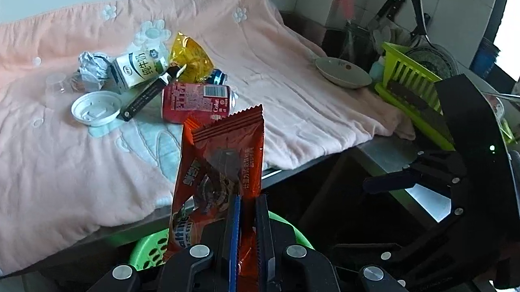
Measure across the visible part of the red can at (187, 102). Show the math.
Physical span ≈ 10.8 cm
Edges: (162, 101), (233, 106)
Span in pixels = sqrt((233 - 162)^2 + (106 - 101)^2) = 71 px
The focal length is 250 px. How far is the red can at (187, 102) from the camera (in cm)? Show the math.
Distance from the camera = focal length * physical span / span in pixels = 250 * 10.8 / 71 = 38.0 cm
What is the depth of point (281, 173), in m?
0.372
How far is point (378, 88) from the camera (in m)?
0.596
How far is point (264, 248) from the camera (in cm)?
7.9
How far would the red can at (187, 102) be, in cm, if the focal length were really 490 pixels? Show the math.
Distance from the camera = focal length * physical span / span in pixels = 490 * 10.8 / 71 = 74.5 cm
